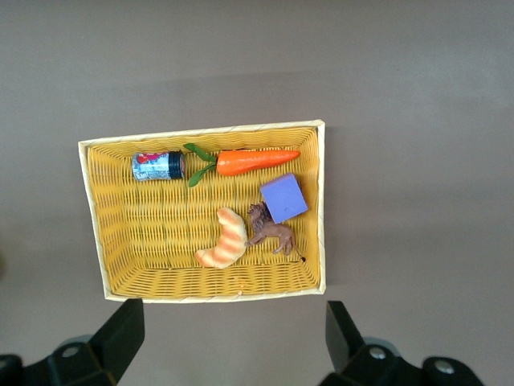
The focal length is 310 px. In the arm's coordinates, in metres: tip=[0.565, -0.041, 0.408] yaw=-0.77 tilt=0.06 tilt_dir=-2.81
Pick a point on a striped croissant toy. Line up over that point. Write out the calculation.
Striped croissant toy: pixel (230, 247)
Going straight down, the gripper lands at: (256, 190)
Offset right in the picture ~ -0.045 m
Offset up in the picture ~ -0.094 m
Picture right, in the arm's axes = (cos(yaw), sin(yaw)) = (cos(-0.77), sin(-0.77)) = (0.718, -0.696)
Picture up, in the arm's axes = (-sin(yaw), cos(yaw)) = (0.696, 0.718)
Move = offset right * picture right + offset up * picture up = -0.045 * (0.718, -0.696) + (-0.094) * (0.696, 0.718) = (-0.098, -0.036) m
Target = tip + move = (0.565, -0.041) + (-0.098, -0.036) = (0.467, -0.077) m
Distance to move = sqrt((-0.098)**2 + (-0.036)**2) = 0.104 m
Lined up before moving (within 0.02 m)? 0.104 >= 0.02, so no
